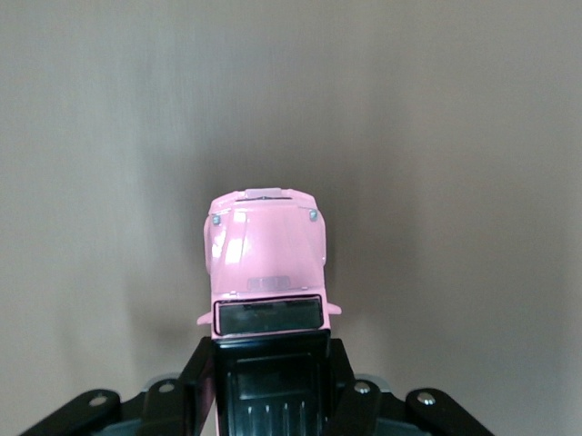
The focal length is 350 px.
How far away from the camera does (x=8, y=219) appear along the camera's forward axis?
6.04 inches

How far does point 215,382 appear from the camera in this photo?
0.14 metres

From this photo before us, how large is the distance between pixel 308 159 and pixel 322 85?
36mm

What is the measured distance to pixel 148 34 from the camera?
0.15 m

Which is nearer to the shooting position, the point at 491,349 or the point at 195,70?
the point at 195,70

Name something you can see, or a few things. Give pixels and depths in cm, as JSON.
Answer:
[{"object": "pink jeep toy", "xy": [266, 263], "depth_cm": 14.1}]

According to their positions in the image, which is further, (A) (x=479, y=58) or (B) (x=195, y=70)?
(A) (x=479, y=58)

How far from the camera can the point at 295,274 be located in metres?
0.14

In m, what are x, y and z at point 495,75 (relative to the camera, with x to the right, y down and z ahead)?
(0.105, -0.076, 0.182)

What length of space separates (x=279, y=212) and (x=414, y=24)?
11.7cm

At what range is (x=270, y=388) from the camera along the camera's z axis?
134mm

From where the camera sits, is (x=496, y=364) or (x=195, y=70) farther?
(x=496, y=364)

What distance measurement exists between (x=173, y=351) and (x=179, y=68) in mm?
133

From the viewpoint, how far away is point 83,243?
0.16m

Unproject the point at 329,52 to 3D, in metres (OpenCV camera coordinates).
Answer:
(0.017, -0.081, 0.167)

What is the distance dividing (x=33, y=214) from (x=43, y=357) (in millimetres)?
66

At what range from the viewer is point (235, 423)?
13.2 centimetres

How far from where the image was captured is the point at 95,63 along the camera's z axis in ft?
0.50
